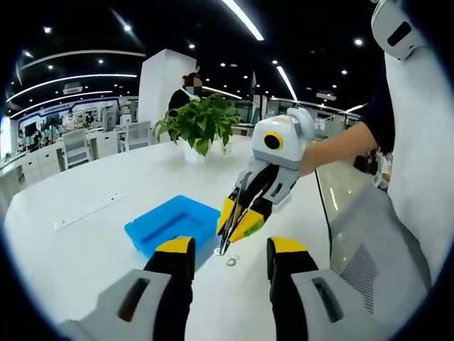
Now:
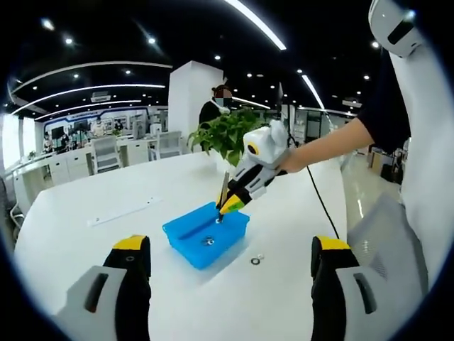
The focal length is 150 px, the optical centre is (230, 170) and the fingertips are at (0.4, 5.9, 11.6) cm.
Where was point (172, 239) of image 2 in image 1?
[136, 240]
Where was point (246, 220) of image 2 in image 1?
[217, 216]
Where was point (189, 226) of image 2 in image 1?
[153, 225]
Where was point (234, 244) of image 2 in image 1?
[205, 243]
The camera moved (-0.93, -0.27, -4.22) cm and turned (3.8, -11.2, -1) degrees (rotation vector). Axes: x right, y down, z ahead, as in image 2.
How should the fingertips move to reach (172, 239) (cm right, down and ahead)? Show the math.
Match in image 1: (136, 240)
Lens distortion: too large to triangulate
Depth by eye: about 25.6 cm
Right of the camera: about -11.2 cm
Down from the camera: about 13.3 cm
From the fingertips = (right, down, depth) - fingertips = (-11.2, 13.3, 25.6) - (0.4, 5.9, 11.6) = (-11.6, 7.4, 14.0) cm
Between the fingers? no
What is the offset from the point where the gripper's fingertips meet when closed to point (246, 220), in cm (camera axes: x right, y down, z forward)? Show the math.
Match in image 1: (217, 216)
Lens distortion: small
Corrected for the turn = (217, 216) rotated by (-3.8, 11.2, 1) degrees = (246, 227)
Disparity in y = 227 - 220 = 7 px, too small to triangulate
Depth by eye: about 32.8 cm
Right of the camera: about 3.7 cm
Down from the camera: about 11.3 cm
From the fingertips = (right, down, depth) - fingertips = (3.7, 11.3, 32.8) - (0.4, 5.9, 11.6) = (3.3, 5.4, 21.2) cm
Between the fingers? no
